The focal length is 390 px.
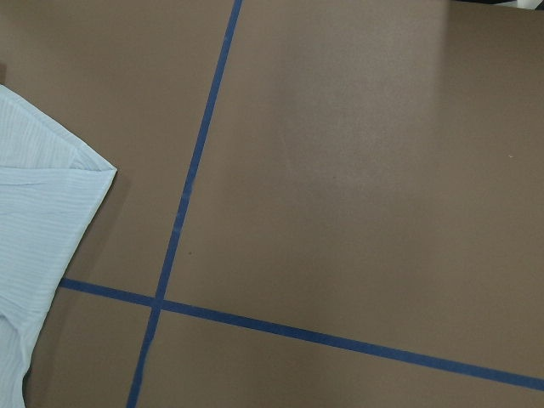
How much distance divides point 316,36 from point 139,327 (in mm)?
381

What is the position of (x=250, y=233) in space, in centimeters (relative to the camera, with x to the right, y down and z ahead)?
(-2.4, 3.2, 41.7)

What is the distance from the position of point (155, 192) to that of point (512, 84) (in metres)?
0.41

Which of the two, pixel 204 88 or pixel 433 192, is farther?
pixel 204 88

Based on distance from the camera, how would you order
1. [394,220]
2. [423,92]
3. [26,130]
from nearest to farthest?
[394,220] < [423,92] < [26,130]

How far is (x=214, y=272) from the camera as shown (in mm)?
410

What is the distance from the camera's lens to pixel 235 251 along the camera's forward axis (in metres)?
0.41

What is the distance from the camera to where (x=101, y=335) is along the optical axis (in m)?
0.41

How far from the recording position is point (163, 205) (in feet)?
1.42

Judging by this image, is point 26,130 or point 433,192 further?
point 26,130

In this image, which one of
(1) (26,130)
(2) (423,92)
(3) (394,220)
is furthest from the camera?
(1) (26,130)

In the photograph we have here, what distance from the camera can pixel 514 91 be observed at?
42.6 centimetres

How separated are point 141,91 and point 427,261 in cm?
37.4

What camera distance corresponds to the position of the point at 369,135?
1.410 feet

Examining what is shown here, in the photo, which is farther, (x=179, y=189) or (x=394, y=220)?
(x=179, y=189)

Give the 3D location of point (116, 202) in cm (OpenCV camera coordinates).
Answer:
(-17.6, 0.0, 44.1)

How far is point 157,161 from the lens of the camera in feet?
1.47

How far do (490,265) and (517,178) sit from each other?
0.10 meters

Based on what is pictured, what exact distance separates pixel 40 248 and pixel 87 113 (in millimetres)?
166

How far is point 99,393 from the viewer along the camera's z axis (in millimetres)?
392

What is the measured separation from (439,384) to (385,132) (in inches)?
10.12

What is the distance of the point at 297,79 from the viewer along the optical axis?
454mm

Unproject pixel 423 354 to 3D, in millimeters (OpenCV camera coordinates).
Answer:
(143, 145, 373)
